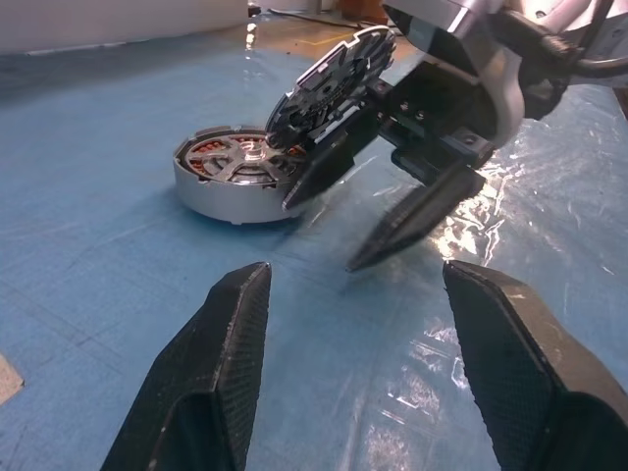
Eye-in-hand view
Depth-wise, the spoked rotor at (237, 164) exceeds the spot at pixel (74, 269) by 0.034 metres.
